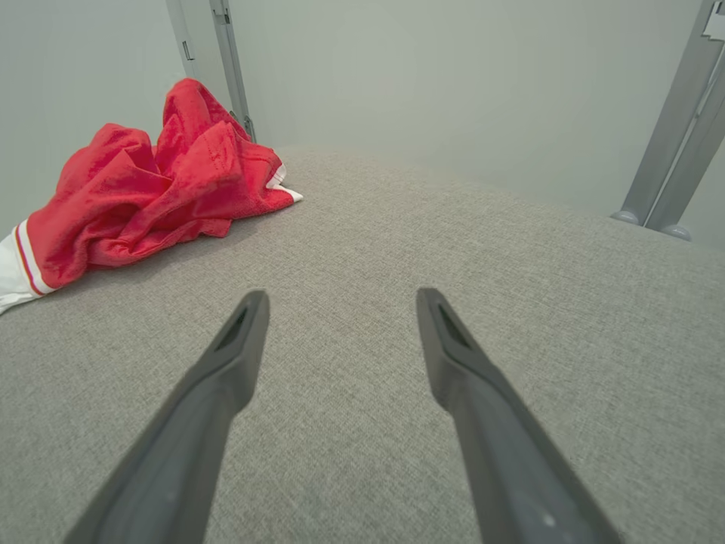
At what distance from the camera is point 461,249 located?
0.878ft

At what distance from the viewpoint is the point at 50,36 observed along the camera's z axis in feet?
1.830

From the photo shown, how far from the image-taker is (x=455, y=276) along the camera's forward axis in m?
0.245

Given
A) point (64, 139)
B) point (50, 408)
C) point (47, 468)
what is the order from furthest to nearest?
point (64, 139), point (50, 408), point (47, 468)

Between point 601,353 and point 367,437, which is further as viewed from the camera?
point 601,353

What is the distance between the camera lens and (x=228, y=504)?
5.68 inches

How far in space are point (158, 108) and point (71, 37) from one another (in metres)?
0.178

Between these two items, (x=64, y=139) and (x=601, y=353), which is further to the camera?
(x=64, y=139)

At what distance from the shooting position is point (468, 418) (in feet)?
0.249

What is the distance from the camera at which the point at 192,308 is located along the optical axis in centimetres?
23.0

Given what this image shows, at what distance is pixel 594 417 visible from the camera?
0.166m

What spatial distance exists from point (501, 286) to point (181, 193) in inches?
8.65

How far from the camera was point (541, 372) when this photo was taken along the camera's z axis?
18.5 cm

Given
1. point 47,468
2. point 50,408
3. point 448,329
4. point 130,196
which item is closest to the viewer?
point 448,329

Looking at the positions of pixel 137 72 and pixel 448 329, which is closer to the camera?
pixel 448 329

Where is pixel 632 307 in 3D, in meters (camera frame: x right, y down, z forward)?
(0.150, 0.020, 0.220)

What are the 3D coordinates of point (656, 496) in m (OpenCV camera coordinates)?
(0.107, 0.082, 0.141)

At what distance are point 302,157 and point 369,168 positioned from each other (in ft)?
0.310

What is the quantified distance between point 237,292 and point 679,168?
0.581 meters

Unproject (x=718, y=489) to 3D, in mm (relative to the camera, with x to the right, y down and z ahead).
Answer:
(131, 80, 142)

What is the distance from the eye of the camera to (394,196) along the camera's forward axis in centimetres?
34.5

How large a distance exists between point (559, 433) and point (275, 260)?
194mm

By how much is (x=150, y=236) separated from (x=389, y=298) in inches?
7.08
